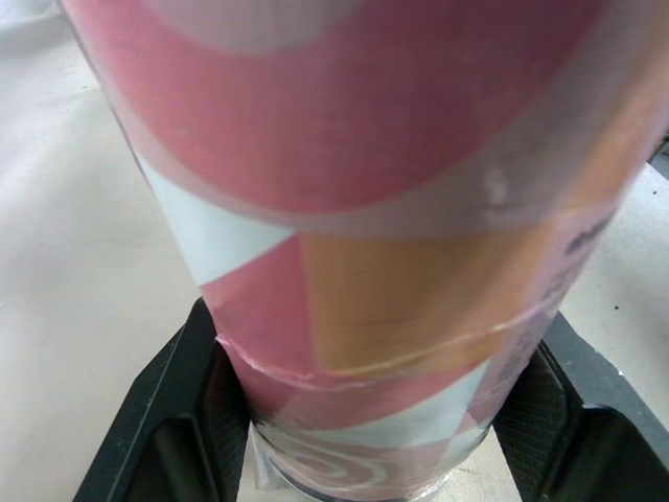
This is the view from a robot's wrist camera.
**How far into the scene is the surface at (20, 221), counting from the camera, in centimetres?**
15.6 cm

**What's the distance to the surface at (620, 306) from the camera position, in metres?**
0.122 m

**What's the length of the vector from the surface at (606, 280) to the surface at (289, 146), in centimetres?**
12.5 cm

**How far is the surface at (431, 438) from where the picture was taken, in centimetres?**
6.2 cm

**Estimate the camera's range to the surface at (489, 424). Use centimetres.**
7.1 cm

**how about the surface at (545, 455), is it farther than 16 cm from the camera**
no

